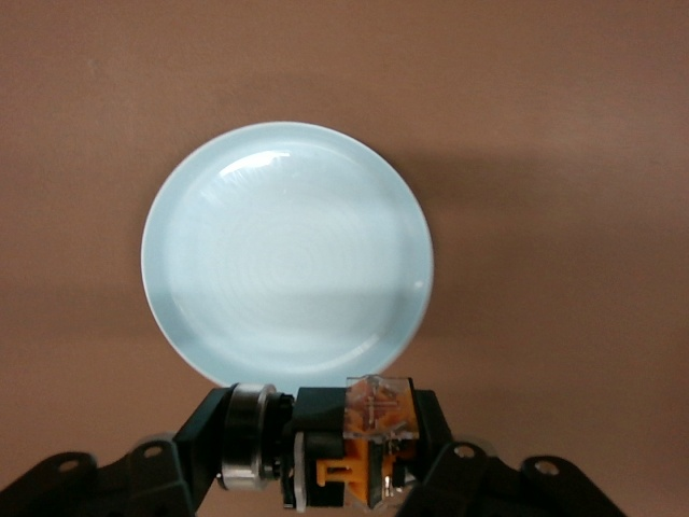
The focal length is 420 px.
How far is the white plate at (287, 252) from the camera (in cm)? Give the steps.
True span ≈ 18.3 cm
Edge pixels: (142, 257), (432, 257)
Apparent span = 432 - 142 = 290 px
Depth = focal length * true span / apparent span = 420 * 18.3 / 290 = 26.5 cm
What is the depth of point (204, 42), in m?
0.25
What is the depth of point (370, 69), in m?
0.26
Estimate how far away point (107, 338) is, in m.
0.29
